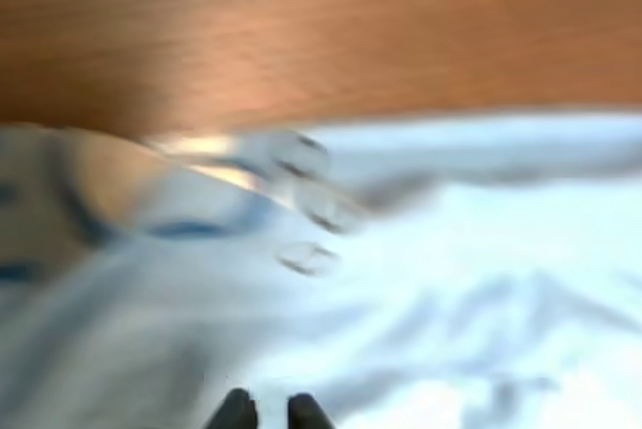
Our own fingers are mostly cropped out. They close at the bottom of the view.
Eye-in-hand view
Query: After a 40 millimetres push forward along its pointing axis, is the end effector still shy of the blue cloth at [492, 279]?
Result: yes
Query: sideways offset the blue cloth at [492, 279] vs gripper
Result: right by 8.9 centimetres
